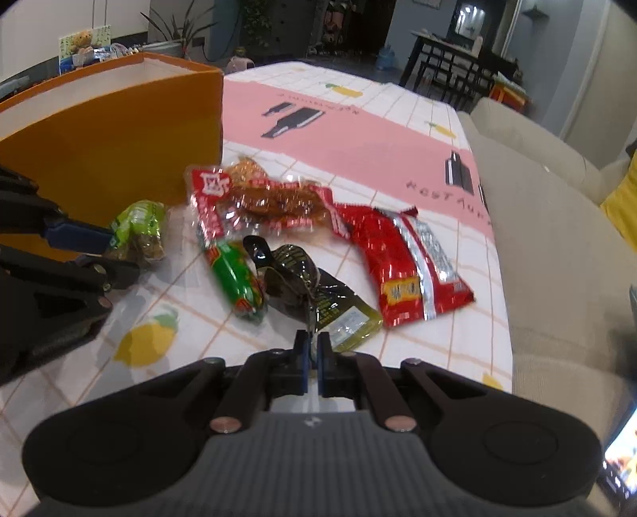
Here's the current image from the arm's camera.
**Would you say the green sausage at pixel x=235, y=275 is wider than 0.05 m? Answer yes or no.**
no

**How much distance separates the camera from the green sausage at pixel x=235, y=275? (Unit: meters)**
0.174 m

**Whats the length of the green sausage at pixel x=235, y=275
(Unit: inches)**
2.2 in

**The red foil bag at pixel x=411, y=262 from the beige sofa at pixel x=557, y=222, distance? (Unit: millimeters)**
408 mm

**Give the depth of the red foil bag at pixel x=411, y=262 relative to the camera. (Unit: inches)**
8.2 in

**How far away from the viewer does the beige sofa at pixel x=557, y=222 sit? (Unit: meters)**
0.391 m

